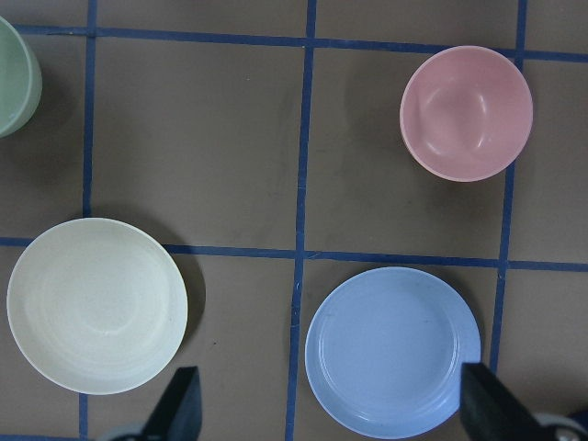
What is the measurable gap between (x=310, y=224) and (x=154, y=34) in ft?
0.899

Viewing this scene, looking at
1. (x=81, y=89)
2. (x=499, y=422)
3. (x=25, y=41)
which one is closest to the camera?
(x=499, y=422)

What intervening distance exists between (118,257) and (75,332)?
102 mm

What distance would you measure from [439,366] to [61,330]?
44.2 centimetres

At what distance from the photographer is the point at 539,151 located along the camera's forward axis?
0.487m

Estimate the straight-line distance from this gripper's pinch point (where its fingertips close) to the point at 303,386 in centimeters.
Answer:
37.4

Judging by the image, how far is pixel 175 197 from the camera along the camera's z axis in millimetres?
489

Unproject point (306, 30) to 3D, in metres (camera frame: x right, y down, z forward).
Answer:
(0.012, -0.213, 0.475)

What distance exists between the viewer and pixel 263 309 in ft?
1.639

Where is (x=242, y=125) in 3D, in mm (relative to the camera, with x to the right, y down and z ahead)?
(-60, -110, 483)

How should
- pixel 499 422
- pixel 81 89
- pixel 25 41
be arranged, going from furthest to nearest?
pixel 81 89, pixel 25 41, pixel 499 422

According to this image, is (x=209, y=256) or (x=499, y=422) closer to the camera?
(x=499, y=422)

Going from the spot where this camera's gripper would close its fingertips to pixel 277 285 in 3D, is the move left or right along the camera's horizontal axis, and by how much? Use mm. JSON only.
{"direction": "left", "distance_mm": 32}

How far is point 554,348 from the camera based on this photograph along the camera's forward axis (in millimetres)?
505

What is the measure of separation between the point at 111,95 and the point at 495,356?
0.539m

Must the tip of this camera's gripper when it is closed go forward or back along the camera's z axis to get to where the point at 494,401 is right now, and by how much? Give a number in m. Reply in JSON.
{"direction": "back", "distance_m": 0.040}

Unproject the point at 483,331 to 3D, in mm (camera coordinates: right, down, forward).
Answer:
(223, 129, 504)

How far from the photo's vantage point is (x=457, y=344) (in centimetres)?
49.7

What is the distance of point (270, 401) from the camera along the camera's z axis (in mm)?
508

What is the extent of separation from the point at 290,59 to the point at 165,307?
1.031 ft

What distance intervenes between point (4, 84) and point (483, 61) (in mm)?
518

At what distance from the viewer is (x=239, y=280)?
0.496m

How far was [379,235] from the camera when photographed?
0.495m

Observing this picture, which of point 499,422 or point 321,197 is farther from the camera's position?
point 321,197

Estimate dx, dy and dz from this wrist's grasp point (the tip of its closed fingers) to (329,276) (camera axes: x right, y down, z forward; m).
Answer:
(0.028, 0.005, 0.337)

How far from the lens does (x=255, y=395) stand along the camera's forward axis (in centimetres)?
50.8

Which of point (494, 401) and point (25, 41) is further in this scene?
point (25, 41)
